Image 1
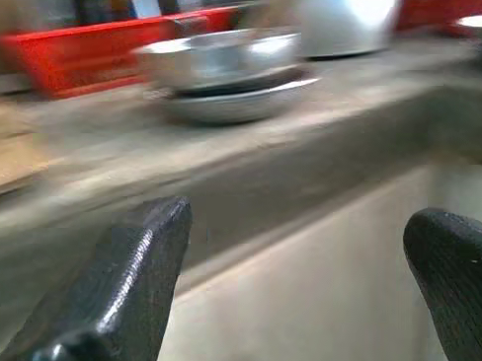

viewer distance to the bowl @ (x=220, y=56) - 31.4 centimeters
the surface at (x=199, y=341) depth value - 31.7 centimeters
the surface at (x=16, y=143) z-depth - 34.7 centimeters
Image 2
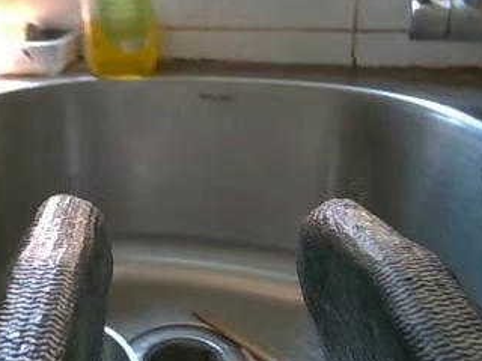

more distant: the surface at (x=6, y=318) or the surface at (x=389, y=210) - The surface at (x=389, y=210)
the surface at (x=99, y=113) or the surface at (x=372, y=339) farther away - The surface at (x=99, y=113)
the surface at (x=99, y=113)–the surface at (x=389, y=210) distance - 26.9 centimeters
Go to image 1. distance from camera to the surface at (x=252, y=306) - 33.8 centimeters
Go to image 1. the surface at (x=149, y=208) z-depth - 9.0 centimeters
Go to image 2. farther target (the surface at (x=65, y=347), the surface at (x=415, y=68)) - The surface at (x=415, y=68)
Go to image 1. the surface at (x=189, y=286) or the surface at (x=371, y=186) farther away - The surface at (x=371, y=186)
